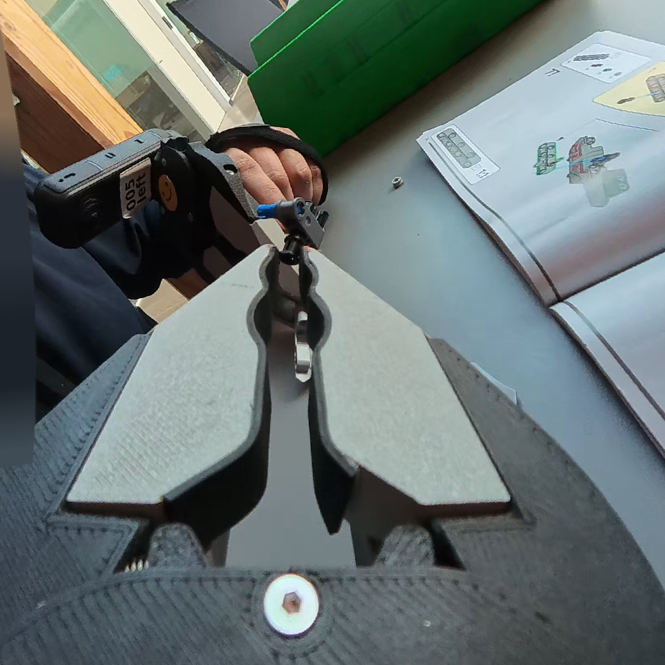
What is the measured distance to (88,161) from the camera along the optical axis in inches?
10.33

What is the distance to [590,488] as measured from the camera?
0.073 m

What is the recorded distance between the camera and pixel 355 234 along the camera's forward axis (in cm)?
31.7

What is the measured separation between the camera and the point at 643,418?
147 millimetres

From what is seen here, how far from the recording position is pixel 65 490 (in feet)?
0.211

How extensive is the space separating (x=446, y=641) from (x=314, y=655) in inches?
0.55

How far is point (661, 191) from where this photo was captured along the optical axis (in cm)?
18.2

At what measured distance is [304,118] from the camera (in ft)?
1.313

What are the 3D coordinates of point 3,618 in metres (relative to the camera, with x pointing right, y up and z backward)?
(-0.038, -0.032, -0.051)

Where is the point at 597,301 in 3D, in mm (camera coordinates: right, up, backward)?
(92, 13, -171)

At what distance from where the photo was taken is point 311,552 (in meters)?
0.190

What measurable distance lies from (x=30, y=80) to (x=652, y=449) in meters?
1.098

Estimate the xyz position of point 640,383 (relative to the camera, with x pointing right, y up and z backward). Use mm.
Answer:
(92, -14, -150)

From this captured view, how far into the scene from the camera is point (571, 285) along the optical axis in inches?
7.52

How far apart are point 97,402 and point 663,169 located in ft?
0.704
